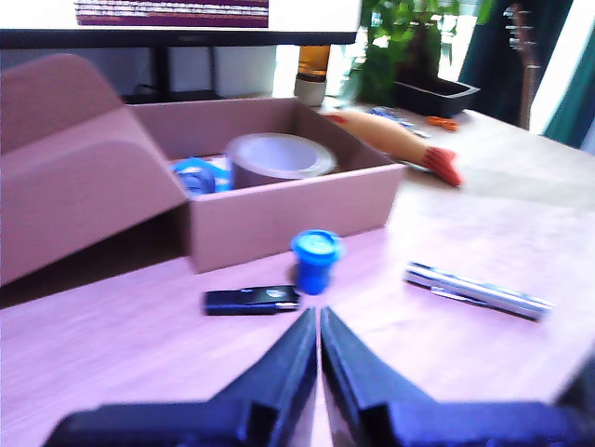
box visible? Write 1 for yes and 0 for no. 1
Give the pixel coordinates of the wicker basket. Not found
